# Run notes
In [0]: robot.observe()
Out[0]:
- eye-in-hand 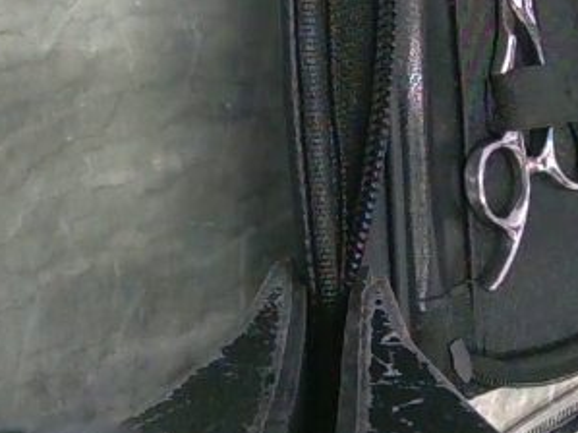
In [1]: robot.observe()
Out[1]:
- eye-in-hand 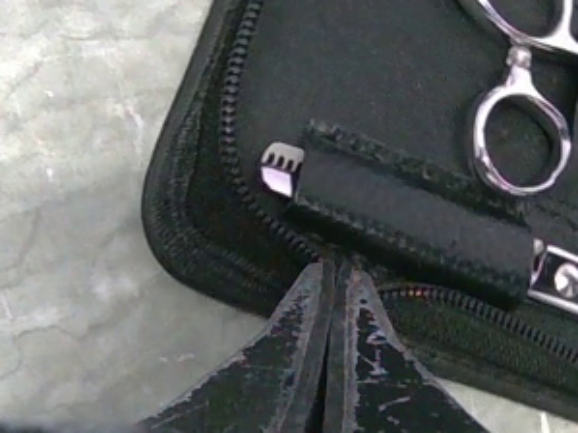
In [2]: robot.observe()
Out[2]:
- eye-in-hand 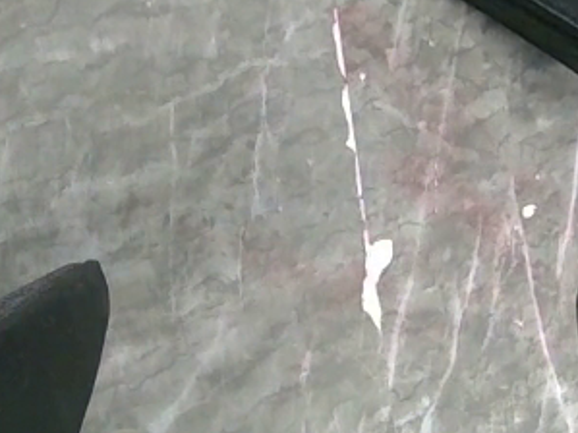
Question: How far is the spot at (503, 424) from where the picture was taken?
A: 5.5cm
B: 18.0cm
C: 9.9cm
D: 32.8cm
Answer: D

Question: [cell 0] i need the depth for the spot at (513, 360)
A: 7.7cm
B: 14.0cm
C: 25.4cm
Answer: C

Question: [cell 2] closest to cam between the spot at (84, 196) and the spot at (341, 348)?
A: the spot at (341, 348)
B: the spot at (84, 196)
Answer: B

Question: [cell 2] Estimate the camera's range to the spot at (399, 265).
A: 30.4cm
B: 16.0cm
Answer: A

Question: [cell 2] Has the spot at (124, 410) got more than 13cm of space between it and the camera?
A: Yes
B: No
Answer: A

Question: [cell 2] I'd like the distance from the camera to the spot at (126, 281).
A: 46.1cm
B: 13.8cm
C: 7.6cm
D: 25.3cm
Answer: D

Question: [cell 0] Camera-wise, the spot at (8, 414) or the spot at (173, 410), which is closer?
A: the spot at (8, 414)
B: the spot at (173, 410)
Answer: B

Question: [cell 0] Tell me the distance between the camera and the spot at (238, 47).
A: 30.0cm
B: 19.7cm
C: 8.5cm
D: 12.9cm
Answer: B

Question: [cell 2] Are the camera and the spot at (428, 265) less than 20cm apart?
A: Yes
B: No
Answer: B

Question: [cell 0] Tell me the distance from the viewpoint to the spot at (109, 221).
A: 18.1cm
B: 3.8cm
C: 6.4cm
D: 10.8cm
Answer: A

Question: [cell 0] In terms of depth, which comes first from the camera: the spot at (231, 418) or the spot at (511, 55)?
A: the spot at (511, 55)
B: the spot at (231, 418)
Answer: B

